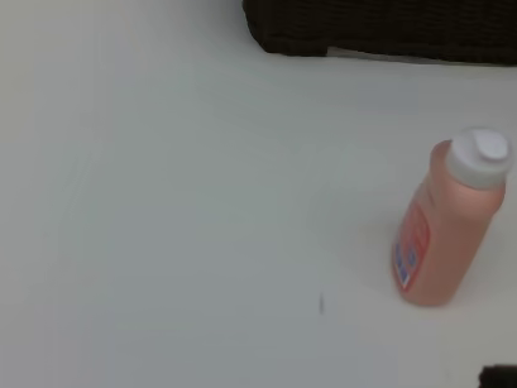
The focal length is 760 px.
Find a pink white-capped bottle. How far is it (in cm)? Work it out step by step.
Location: (449, 221)
Opposite edges: (412, 199), (486, 231)
Size in the image = sqrt((486 - 412)^2 + (231 - 199)^2) = 81 px
Actual size ≈ 3.8 cm
Distance from the camera = focal length * actual size / size in the image = 760 * 3.8 / 81 = 35.7 cm
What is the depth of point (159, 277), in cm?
42.1
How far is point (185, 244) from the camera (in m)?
0.435
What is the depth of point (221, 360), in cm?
39.1
